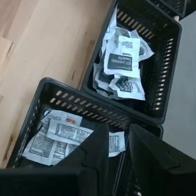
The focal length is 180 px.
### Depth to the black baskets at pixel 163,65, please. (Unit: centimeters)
About 26.3 cm.

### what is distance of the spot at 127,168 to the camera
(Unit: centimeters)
23.9 cm.

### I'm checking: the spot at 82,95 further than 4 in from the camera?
Yes

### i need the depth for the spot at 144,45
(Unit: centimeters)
I'd say 27.6 cm.

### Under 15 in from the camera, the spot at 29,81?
Yes

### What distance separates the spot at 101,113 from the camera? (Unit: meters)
It's 0.219 m away.

